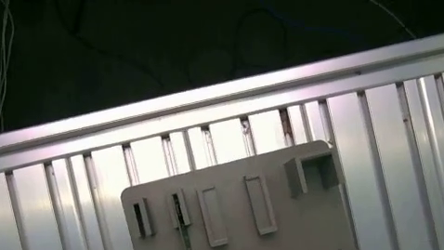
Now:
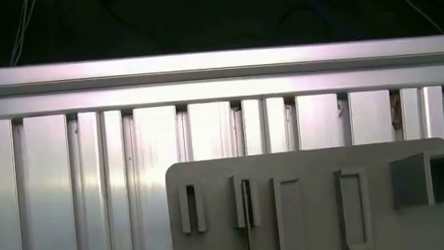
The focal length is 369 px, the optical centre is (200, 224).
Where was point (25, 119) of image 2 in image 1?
[14, 170]
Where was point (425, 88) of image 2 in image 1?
[306, 104]
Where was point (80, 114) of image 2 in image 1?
[53, 161]
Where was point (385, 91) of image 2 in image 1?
[276, 110]
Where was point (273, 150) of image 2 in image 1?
[197, 166]
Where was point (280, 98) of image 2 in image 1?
[198, 128]
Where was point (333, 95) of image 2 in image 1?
[237, 119]
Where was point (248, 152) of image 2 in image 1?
[179, 171]
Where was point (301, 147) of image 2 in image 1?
[218, 161]
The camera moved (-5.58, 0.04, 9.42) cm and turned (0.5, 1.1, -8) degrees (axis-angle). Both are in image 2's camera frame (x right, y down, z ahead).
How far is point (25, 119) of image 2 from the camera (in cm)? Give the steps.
Same point in image 1: (14, 170)
Lens distortion: small
Corrected for the turn = (14, 170) rotated by (-0.5, -1.1, 8) degrees = (15, 147)
Parallax in y = 147 - 119 = 28 px
Pixels from centre = 147 - 224 = -77 px
Depth = (focal length * move down - pixels from centre * move ahead) / parallax = (369 * 0.04 - (-77) * 9.42) / 28 = (14.76 - (-725.34)) / 28 = 740.1 / 28 = 26.4 cm
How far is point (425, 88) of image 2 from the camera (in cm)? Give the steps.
Same point in image 1: (306, 104)
Lens distortion: small
Corrected for the turn = (306, 104) rotated by (-0.5, -1.1, 8) degrees = (313, 123)
Parallax in x = 313 - 425 = -112 px
Pixels from centre = 313 - 200 = 113 px
Depth = (focal length * move right - pixels from centre * move ahead) / parallax = (369 * (-5.58) - 113 * 9.42) / (-112) = (-2059.02 - 1064.46) / (-112) = -3123.48 / (-112) = 27.9 cm
